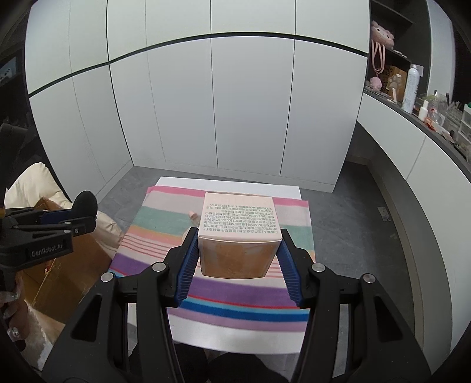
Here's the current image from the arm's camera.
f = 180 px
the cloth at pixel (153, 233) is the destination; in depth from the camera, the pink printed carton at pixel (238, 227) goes farther
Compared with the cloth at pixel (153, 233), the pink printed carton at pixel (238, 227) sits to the right in the photo.
